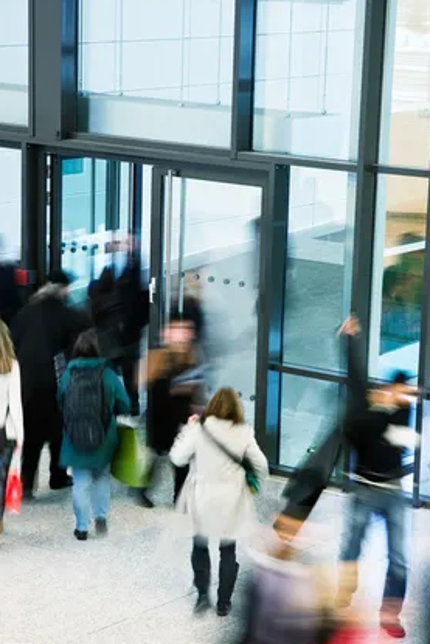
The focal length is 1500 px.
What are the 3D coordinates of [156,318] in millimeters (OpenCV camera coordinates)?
(-522, -27, 13240)

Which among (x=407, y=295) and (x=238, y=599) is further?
(x=407, y=295)

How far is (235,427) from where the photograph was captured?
9.16 m

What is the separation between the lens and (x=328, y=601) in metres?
6.72

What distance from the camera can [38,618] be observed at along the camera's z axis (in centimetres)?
964

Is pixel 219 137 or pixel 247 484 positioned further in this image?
pixel 219 137

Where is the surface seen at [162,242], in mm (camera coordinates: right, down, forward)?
(-463, -694, 13160)

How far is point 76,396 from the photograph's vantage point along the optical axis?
35.3 feet

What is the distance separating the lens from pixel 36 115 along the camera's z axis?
13.6 m

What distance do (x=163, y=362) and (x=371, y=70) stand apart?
2829mm

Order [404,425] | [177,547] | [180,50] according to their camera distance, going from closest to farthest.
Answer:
[404,425], [177,547], [180,50]

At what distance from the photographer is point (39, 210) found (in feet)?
45.5

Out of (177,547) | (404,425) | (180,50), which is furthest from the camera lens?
(180,50)

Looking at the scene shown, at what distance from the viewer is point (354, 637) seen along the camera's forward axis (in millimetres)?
7387

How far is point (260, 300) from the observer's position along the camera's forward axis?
12.5 meters

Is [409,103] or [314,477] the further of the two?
[409,103]

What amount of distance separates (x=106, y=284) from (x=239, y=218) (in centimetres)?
142

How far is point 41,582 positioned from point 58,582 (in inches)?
4.6

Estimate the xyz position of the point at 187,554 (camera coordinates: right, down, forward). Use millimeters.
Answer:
(-202, 1681, 10764)

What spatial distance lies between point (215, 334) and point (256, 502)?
1.65 meters

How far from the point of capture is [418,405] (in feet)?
38.6

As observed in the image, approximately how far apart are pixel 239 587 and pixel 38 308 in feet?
9.79

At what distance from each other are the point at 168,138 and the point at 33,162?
1518mm
